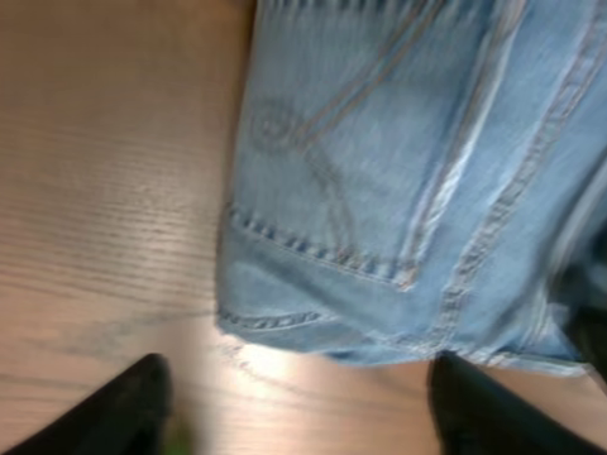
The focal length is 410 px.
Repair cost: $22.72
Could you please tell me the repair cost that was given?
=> $22.72
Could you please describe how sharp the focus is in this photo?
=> Soft and somewhat blurry
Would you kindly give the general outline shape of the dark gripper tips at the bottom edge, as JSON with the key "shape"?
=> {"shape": "rounded"}
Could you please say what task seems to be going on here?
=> Possibly folding or handling clothing
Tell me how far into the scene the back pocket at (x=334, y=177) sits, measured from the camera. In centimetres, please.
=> 24.4 cm.
